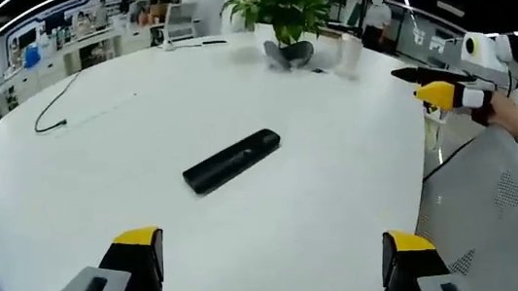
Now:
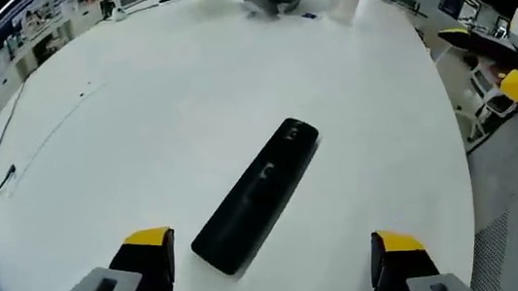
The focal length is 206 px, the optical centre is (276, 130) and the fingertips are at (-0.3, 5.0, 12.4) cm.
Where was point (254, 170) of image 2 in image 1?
[233, 151]
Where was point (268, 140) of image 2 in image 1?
[249, 136]
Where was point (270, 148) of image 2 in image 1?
[249, 142]
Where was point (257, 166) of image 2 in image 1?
[237, 148]
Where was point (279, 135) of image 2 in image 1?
[257, 137]
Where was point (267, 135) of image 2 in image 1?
[249, 134]
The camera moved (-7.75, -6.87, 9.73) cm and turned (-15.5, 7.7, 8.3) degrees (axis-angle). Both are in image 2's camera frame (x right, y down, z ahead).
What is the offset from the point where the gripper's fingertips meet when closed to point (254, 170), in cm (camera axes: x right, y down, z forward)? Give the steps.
Match in image 1: (233, 151)
Lens distortion: small
With the camera's turn undone = (233, 151) rotated by (15.5, -7.7, -8.3) degrees = (202, 103)
Parallax in y = 103 - 170 = -67 px
Pixels from centre = 103 - 130 = -27 px
Depth = (focal length · move down - pixels from centre · move ahead) / parallax = (206 · (-6.87) - (-27) · 9.73) / (-67) = (-1415.22 - (-262.71)) / (-67) = -1152.51 / (-67) = 17.2 cm
Right of the camera = (x - centre x) · depth / focal length = (254 - 276) · 17.2 / 206 = -1.8 cm
Down from the camera = (y - centre y) · depth / focal length = (170 - 130) · 17.2 / 206 = 3.3 cm
From the fingertips = (right, down, depth) - fingertips = (-1.8, 3.3, 17.2) - (-0.3, 5.0, 12.4) = (-1.5, -1.7, 4.8) cm
Between the fingers? no
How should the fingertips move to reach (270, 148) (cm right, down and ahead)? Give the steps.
Match in image 1: (249, 142)
Lens distortion: small
With the camera's turn undone = (249, 142) rotated by (15.5, -7.7, -8.3) degrees = (217, 91)
Parallax in y = 91 - 148 = -57 px
Pixels from centre = 91 - 130 = -39 px
Depth = (focal length · move down - pixels from centre · move ahead) / parallax = (206 · (-6.87) - (-39) · 9.73) / (-57) = (-1415.22 - (-379.47)) / (-57) = -1035.75 / (-57) = 18.2 cm
Right of the camera = (x - centre x) · depth / focal length = (270 - 276) · 18.2 / 206 = -0.5 cm
Down from the camera = (y - centre y) · depth / focal length = (148 - 130) · 18.2 / 206 = 1.6 cm
From the fingertips = (right, down, depth) - fingertips = (-0.5, 1.6, 18.2) - (-0.3, 5.0, 12.4) = (-0.2, -3.4, 5.8) cm
Between the fingers? no
